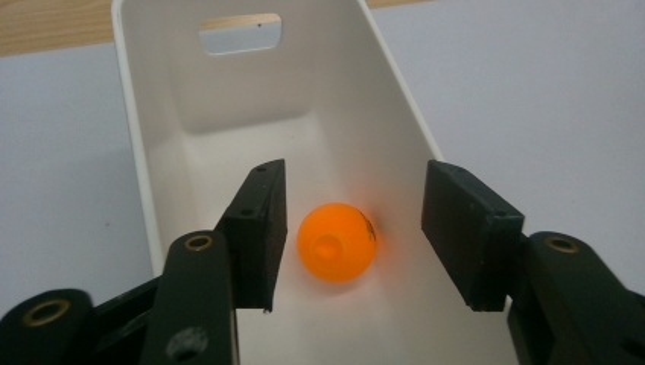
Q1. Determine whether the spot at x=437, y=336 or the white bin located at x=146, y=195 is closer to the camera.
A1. I'd say the white bin located at x=146, y=195.

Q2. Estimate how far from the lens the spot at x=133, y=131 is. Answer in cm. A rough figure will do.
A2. The camera is 10 centimetres from the spot at x=133, y=131.

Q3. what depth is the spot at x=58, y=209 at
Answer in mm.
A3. The camera is 188 millimetres from the spot at x=58, y=209.

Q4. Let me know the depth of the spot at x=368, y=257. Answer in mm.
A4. The camera is 171 millimetres from the spot at x=368, y=257.

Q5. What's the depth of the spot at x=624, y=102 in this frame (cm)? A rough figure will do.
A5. 29 centimetres.

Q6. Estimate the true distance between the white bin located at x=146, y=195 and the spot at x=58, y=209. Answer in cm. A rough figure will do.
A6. It's about 14 centimetres.

